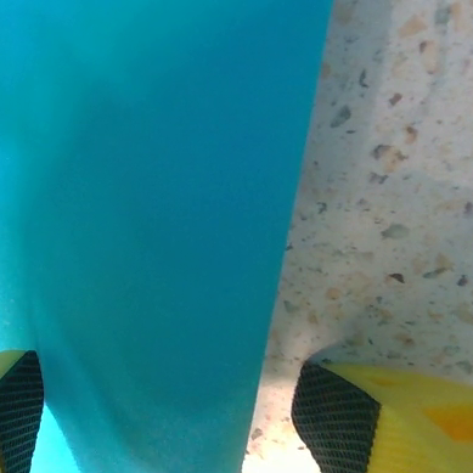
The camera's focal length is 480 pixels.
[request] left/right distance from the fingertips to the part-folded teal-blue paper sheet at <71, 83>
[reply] It comes to 1.8 cm to the left.
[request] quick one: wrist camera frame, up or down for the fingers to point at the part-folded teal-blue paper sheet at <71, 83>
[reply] It has to go up to point at the part-folded teal-blue paper sheet at <71, 83>.
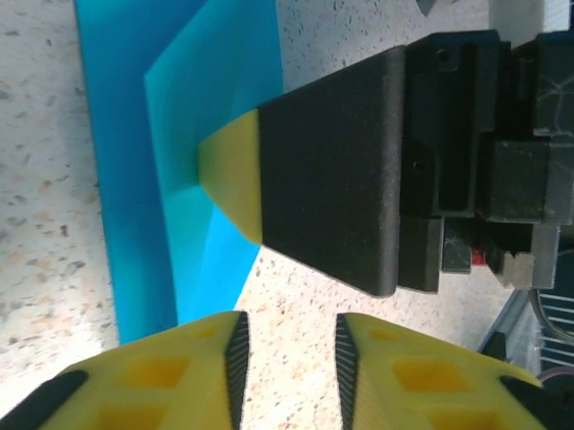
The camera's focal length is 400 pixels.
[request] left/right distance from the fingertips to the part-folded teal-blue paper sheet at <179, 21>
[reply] It comes to 4.4 cm to the left.
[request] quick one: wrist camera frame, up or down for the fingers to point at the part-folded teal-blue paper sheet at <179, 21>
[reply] It has to go up to point at the part-folded teal-blue paper sheet at <179, 21>.
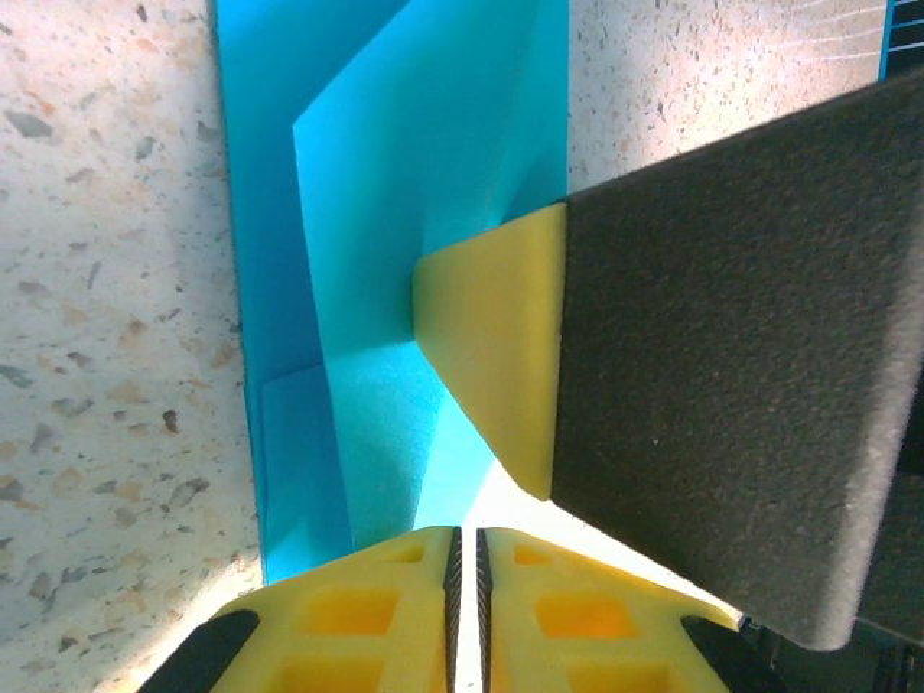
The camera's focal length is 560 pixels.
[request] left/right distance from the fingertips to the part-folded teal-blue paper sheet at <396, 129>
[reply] It comes to 1.5 cm to the left.
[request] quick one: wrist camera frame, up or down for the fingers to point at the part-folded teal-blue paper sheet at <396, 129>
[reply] It has to go up to point at the part-folded teal-blue paper sheet at <396, 129>.
